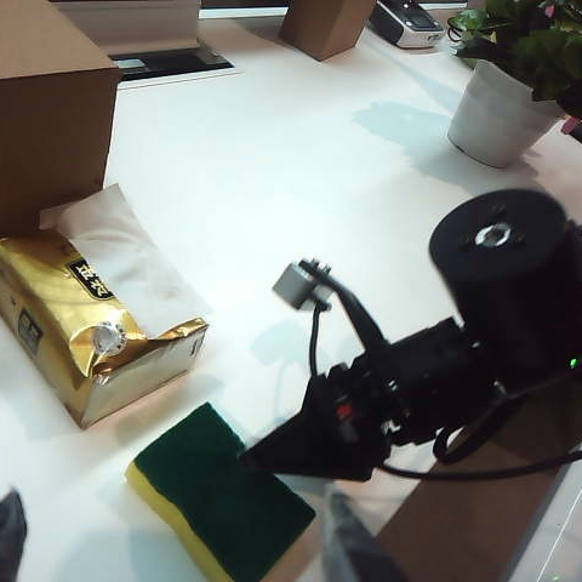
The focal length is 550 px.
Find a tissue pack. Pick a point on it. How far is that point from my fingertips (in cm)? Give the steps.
Where the fingertips would meet: at (172, 513), depth: about 9.5 cm
Tissue pack: at (83, 338), depth: about 35.0 cm
Ahead = object depth - fingertip depth = 35.0 - 9.5 = 25.5 cm
Right of the fingertips: about -8.2 cm
Down from the fingertips: about -0.8 cm
Distance = sqrt(ahead^2 + right^2 + down^2) = sqrt(25.5^2 + (-8.2)^2 + (-0.8)^2) = 26.8 cm
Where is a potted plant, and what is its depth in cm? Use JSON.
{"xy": [537, 49], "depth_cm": 72.0}
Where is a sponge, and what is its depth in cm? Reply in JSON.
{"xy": [235, 518], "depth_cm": 33.1}
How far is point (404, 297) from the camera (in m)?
0.583
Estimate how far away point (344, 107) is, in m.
0.880
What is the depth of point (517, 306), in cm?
25.3
